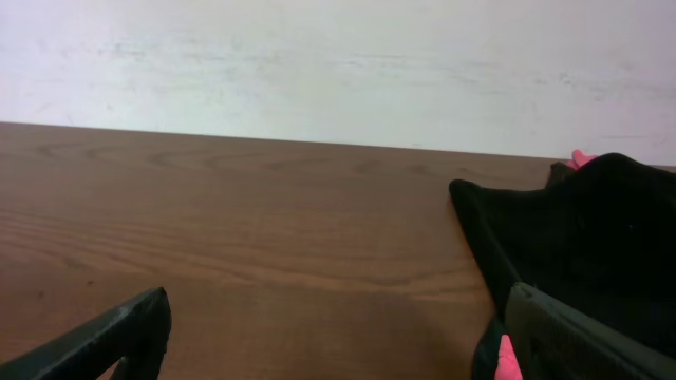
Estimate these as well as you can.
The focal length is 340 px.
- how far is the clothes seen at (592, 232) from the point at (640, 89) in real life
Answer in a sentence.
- That's roughly 32.7 centimetres.
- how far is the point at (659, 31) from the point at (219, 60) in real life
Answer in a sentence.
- That's roughly 67.2 centimetres.
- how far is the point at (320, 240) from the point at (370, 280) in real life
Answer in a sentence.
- That's roughly 7.9 centimetres.
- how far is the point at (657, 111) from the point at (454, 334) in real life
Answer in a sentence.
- That's roughly 56.0 centimetres.
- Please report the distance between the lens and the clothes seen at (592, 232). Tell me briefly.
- Depth: 38.1 centimetres.
